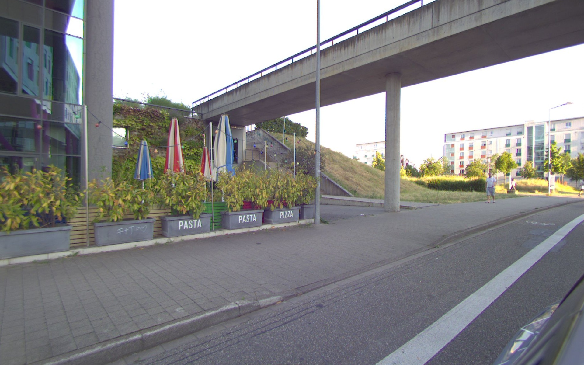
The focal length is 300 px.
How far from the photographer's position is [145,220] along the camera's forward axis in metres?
5.99

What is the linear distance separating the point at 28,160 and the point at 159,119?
8745 millimetres

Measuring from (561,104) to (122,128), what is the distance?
125 feet

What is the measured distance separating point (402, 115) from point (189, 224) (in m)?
9.81

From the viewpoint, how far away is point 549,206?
1546cm

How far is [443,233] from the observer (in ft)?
24.4

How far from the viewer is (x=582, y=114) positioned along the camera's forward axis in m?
77.3

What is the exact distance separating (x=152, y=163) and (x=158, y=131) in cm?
211

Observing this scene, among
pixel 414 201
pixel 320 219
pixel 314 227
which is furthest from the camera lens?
pixel 414 201

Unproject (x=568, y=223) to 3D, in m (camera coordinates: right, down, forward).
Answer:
(9.27, 1.41, 9.98)

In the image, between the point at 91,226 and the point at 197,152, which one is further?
the point at 197,152

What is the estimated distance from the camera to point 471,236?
25.4 feet

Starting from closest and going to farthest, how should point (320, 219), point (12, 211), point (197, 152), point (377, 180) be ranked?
point (12, 211) < point (320, 219) < point (197, 152) < point (377, 180)

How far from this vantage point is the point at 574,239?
7462 mm

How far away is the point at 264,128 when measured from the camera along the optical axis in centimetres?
2761

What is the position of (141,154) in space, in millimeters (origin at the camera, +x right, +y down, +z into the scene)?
(-7528, -1222, 15551)

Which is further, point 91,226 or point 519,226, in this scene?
point 519,226

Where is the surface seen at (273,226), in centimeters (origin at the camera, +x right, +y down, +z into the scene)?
(-38, 124, 813)

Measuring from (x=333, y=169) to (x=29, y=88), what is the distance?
1859 centimetres

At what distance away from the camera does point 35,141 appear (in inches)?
455

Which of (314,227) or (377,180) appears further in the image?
(377,180)

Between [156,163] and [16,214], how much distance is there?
15.1 meters

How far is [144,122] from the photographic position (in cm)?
1874
